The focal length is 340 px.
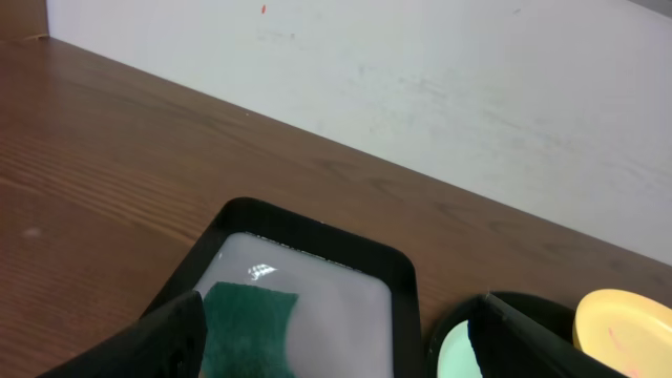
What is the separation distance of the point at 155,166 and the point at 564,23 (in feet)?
1.924

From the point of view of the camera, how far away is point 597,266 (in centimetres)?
54.9

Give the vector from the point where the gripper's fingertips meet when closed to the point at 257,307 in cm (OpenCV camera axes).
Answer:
(-6.5, 6.3, 18.5)

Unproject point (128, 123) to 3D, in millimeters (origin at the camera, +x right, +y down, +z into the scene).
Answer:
(-275, -87, 445)

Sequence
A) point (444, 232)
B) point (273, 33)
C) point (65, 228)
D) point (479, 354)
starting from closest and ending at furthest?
point (479, 354) < point (65, 228) < point (444, 232) < point (273, 33)

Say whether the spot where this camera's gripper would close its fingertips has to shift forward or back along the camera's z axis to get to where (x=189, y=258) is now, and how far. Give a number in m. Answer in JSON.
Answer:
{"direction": "forward", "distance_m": 0.164}

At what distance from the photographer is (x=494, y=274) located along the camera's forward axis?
0.435 metres

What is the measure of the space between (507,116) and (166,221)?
531 millimetres

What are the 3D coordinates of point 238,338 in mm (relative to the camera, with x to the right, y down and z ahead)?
(-73, 111, 252)

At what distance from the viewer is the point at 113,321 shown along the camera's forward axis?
0.771 feet

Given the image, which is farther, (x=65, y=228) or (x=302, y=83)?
(x=302, y=83)

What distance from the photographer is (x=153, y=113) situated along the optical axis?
48.4cm

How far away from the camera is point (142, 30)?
1.788 ft

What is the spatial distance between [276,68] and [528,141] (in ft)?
1.459

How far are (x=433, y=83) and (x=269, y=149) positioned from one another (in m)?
0.280

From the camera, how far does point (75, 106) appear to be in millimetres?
436

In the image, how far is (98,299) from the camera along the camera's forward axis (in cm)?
24.4

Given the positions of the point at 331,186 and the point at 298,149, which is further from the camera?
the point at 298,149

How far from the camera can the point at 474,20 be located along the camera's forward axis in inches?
19.41

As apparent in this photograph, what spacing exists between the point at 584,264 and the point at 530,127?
236 mm

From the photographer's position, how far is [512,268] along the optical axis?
0.460 metres

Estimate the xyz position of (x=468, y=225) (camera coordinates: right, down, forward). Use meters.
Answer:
(0.199, 0.054, 0.517)

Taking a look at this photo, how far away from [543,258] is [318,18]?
1.616 feet

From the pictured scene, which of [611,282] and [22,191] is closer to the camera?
[22,191]

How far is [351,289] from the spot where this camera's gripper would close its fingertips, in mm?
245

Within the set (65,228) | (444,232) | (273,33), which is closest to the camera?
(65,228)

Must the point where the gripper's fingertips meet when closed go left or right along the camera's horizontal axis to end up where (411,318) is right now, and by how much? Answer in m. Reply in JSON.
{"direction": "right", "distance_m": 0.066}
